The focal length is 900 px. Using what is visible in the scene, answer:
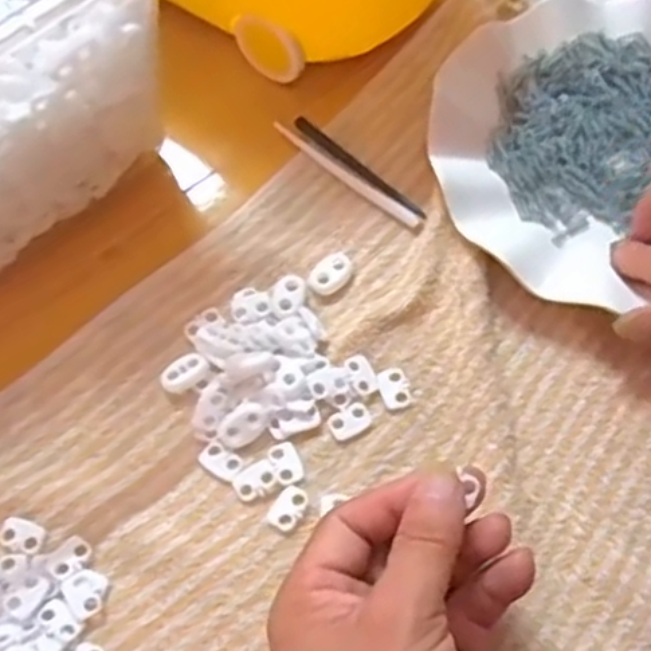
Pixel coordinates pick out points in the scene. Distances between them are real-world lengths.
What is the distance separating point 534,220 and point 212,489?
0.650ft

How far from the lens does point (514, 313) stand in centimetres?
41.4

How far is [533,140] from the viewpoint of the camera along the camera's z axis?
445 mm

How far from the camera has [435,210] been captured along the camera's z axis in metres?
0.429

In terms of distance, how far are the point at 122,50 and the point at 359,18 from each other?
14.9 centimetres

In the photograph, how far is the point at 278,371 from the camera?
1.290 feet

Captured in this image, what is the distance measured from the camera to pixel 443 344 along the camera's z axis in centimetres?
40.9

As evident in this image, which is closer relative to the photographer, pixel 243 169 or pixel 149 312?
pixel 149 312

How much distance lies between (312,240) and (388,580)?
0.636 ft

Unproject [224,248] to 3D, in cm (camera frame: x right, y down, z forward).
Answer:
(-4.8, -3.6, 43.4)

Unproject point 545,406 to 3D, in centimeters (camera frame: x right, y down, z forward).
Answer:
(9.9, 3.6, 39.6)

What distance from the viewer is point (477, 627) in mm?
327

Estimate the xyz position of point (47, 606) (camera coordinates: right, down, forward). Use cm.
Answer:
(-11.0, 11.1, 35.8)

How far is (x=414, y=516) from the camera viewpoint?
307 millimetres

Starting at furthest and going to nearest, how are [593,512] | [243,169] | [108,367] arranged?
[243,169] > [108,367] > [593,512]

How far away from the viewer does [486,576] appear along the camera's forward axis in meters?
0.323

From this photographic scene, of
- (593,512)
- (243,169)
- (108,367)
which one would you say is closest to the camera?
(593,512)

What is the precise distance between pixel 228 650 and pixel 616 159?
29.4 centimetres

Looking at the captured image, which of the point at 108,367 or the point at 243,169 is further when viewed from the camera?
the point at 243,169

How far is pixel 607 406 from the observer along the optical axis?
0.393 meters

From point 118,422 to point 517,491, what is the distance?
6.92 inches

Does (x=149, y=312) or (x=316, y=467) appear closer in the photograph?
(x=316, y=467)

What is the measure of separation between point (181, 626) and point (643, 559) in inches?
7.48
